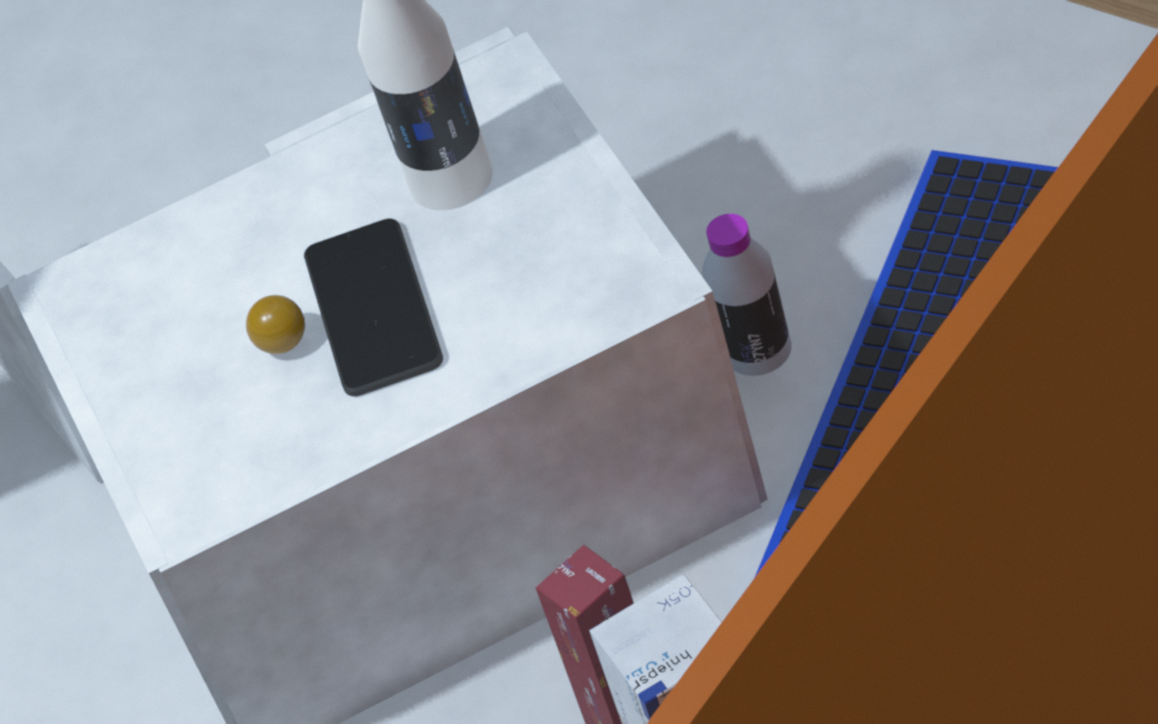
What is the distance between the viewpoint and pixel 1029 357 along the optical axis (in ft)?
6.10

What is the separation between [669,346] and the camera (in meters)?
2.16

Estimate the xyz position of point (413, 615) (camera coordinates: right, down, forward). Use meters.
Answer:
(-0.112, 0.173, 2.225)

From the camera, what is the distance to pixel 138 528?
211.6cm

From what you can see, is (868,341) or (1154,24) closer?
(868,341)

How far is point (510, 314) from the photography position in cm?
217.0

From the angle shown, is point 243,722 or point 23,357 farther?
point 23,357

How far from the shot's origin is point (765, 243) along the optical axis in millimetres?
2471

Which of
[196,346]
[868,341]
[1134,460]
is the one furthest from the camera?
[868,341]

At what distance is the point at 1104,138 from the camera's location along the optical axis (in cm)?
185.8

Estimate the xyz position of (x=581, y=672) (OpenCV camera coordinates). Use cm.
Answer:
(0.1, 20.3, 212.9)

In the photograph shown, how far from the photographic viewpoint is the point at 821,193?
2.49 metres

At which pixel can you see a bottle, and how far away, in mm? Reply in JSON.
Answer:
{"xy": [745, 297], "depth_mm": 2324}

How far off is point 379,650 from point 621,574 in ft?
0.78

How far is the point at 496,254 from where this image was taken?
7.242 ft

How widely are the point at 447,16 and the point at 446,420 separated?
0.67m

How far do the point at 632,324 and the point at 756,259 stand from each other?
8.06 inches

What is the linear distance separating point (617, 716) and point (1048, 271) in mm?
483
